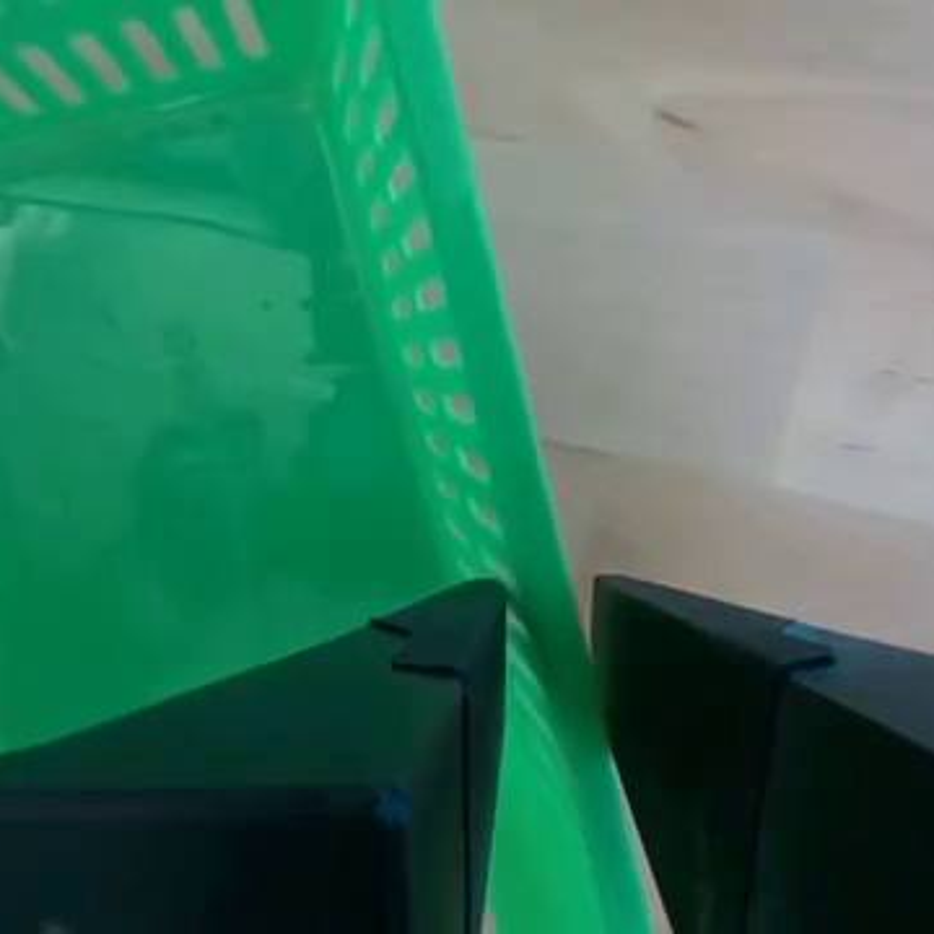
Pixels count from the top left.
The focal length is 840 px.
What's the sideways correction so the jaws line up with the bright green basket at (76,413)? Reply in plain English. Centering the tool tip on the bright green basket calls for a sideways translation of 73 mm to the left.
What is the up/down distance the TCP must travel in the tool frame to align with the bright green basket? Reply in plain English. The up/down move of the end effector in its own frame that lines it up with the bright green basket is 18 mm up.
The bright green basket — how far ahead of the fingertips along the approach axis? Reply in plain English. Looking down the gripper's axis, the fingertips are behind the bright green basket by 35 mm.
